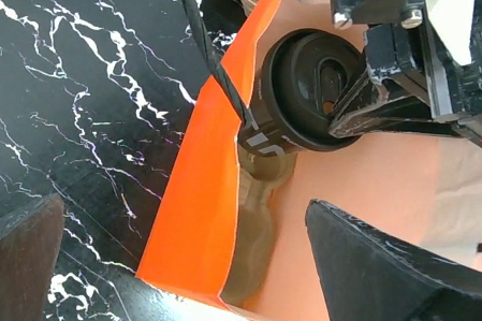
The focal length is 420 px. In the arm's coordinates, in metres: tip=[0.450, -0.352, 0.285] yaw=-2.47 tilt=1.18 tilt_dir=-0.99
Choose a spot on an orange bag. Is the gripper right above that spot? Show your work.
Orange bag: pixel (456, 197)
Where the gripper would land: (124, 257)
Offset right in the image ~ 0.158 m
Offset up in the image ~ 0.022 m
Image right, in the arm's axes = (cos(yaw), sin(yaw)) = (cos(-2.47), sin(-2.47)) = (-0.783, -0.622)
Image up, in the arm's axes = (-sin(yaw), cos(yaw)) = (0.622, -0.783)
Move = offset right * image right + offset up * image up = 0.158 * (-0.783, -0.622) + 0.022 * (0.622, -0.783) = (-0.110, -0.116) m
Goal = tip + move = (0.450, -0.352) + (-0.110, -0.116) = (0.340, -0.468) m
Length of the move = sqrt((-0.110)**2 + (-0.116)**2) = 0.160 m
Lined up (within 0.02 m)? 0.160 >= 0.02, so no
